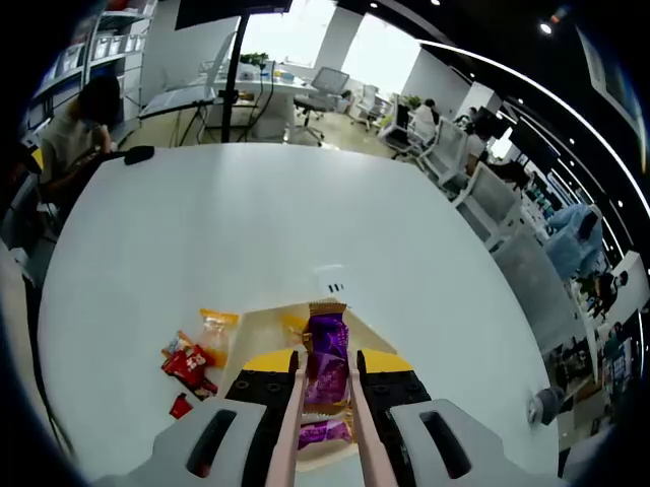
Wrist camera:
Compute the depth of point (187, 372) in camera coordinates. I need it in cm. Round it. 17 centimetres
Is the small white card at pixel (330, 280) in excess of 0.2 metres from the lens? yes
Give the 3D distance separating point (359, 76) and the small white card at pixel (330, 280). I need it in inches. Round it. 197 inches
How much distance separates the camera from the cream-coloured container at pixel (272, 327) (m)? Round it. 0.25 metres
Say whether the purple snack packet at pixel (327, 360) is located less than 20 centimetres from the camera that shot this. yes
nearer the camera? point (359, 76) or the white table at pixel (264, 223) the white table at pixel (264, 223)
